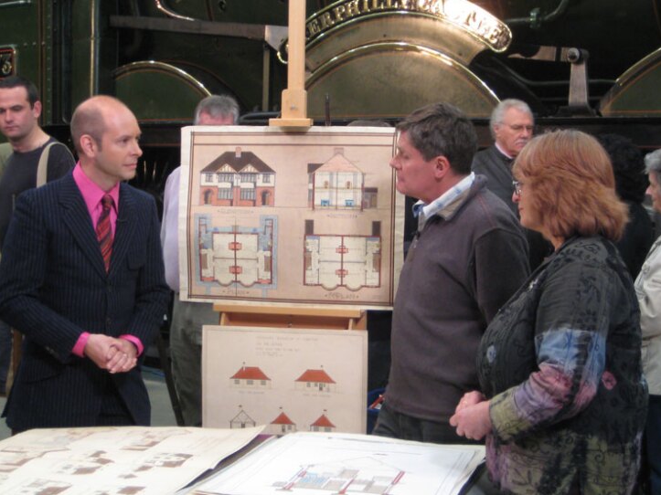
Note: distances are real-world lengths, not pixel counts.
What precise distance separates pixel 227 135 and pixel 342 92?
227cm

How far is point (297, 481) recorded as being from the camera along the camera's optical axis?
5.47 ft

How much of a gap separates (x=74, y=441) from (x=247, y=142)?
56.5 inches

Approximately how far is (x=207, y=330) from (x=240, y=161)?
0.55 m

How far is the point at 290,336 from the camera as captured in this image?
3012 mm

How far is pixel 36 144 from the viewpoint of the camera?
3.83 meters

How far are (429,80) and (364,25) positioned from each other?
511mm

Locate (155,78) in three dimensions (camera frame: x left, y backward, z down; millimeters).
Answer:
(1126, -6317, -1088)

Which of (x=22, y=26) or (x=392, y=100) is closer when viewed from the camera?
(x=392, y=100)

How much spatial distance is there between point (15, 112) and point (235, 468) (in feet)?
7.90

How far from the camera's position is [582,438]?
1763 mm

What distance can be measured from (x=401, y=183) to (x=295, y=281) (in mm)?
663

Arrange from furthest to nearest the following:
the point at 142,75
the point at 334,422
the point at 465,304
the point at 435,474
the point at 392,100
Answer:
1. the point at 142,75
2. the point at 392,100
3. the point at 334,422
4. the point at 465,304
5. the point at 435,474

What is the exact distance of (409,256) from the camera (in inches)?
101

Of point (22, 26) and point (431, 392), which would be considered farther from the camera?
point (22, 26)

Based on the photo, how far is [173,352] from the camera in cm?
387

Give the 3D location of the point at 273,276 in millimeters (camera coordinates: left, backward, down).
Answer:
(180, -3120, 92)

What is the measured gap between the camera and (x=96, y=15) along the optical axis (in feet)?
21.7

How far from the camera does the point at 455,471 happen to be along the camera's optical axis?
176 cm

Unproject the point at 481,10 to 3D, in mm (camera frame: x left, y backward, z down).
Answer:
(-744, -4861, -1170)

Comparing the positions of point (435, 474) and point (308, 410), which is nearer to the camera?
point (435, 474)

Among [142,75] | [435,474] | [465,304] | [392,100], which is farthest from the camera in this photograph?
[142,75]

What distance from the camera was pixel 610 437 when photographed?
1.76 m
